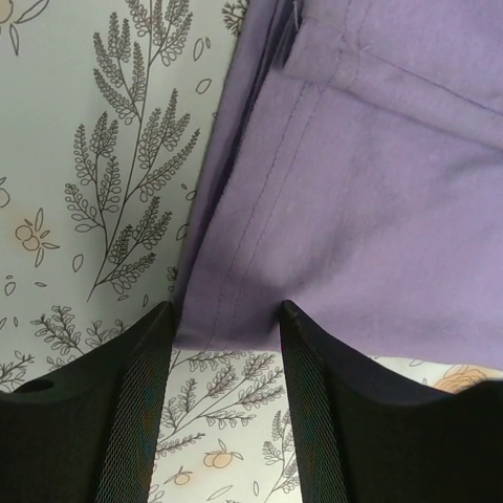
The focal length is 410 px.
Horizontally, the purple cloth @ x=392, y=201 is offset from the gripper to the right.
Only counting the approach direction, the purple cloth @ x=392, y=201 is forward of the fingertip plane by 3.5 cm.
